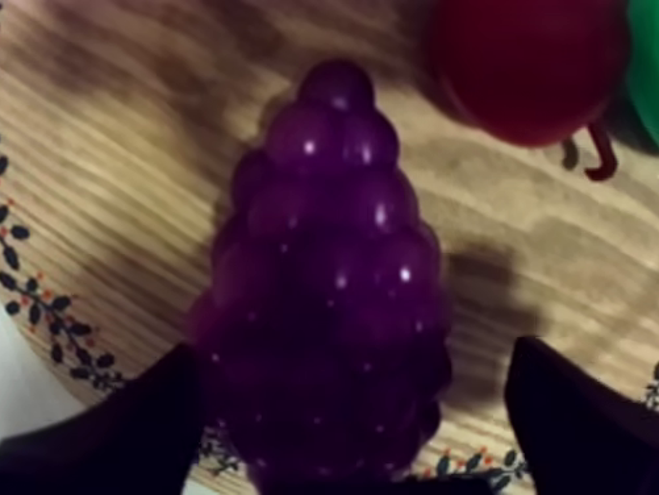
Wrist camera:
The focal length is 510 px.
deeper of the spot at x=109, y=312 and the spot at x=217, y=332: The spot at x=109, y=312
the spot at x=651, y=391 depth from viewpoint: 16.1 cm
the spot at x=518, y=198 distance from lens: 15.1 cm
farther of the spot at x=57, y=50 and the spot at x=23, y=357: The spot at x=23, y=357
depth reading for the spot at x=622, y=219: 15.0 cm
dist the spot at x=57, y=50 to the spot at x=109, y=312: 8.9 cm
